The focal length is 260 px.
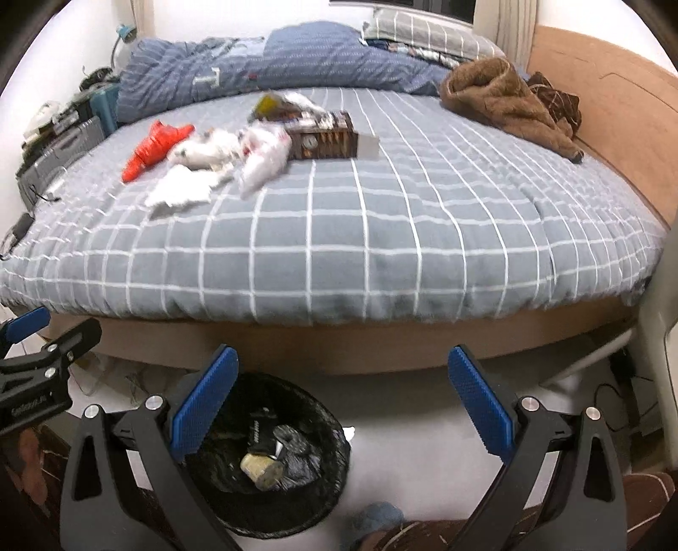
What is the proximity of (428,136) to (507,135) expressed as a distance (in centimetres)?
28.9

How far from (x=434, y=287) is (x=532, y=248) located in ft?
0.427

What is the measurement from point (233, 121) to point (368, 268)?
0.529 m

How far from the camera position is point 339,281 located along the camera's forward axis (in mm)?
216

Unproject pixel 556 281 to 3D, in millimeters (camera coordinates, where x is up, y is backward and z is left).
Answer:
(-6, -234, -249)

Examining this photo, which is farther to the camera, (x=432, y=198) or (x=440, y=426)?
(x=440, y=426)

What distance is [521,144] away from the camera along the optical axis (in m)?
0.450

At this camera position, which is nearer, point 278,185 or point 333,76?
point 278,185

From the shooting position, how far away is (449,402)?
0.589m

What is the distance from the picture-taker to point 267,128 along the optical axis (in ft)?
0.913

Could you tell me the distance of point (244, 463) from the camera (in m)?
0.425

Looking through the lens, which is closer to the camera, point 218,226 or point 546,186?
point 218,226

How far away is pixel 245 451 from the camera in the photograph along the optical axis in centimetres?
45.6

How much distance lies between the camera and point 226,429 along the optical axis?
40.8 centimetres

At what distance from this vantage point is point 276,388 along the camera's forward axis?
0.389 meters

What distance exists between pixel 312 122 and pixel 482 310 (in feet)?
1.011

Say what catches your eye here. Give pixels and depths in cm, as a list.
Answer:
- bin (306, 398): 36.7 cm

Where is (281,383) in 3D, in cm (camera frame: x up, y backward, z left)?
(-16.9, -38.0, 10.2)
